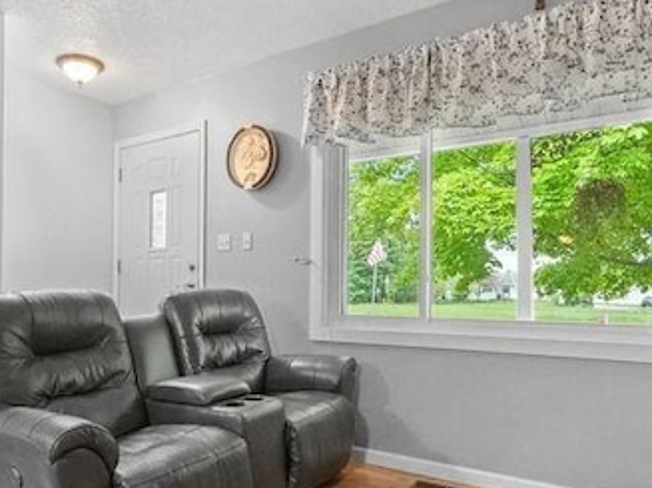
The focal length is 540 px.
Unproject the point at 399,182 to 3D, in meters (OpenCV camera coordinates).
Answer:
(0.41, -0.35, 3.31)

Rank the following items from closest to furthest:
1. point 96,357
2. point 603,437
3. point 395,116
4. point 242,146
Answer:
point 96,357, point 603,437, point 395,116, point 242,146

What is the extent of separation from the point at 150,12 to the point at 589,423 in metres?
3.08

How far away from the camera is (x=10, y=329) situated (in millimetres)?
1855

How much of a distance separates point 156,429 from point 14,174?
2605 mm

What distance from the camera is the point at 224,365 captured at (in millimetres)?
2758

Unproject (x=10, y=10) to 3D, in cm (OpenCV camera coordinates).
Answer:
(-176, -129, 291)

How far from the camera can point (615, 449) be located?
256 centimetres

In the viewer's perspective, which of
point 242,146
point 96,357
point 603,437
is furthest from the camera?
point 242,146

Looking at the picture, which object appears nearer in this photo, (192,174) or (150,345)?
(150,345)

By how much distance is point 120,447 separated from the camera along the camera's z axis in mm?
1798

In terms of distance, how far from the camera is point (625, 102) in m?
2.73

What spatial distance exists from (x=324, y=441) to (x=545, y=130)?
1881 millimetres

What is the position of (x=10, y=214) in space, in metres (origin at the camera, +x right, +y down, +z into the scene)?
(-2.27, -0.21, 3.65)

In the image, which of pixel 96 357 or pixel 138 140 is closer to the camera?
pixel 96 357

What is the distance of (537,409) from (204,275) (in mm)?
2264

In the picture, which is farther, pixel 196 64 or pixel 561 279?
pixel 196 64

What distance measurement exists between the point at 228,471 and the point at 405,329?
1.56m

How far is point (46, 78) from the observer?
12.8 ft

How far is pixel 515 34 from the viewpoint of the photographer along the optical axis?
2.75 m

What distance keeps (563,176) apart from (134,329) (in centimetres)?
223

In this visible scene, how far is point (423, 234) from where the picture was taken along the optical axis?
3205mm

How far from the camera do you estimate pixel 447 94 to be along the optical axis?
2938 millimetres
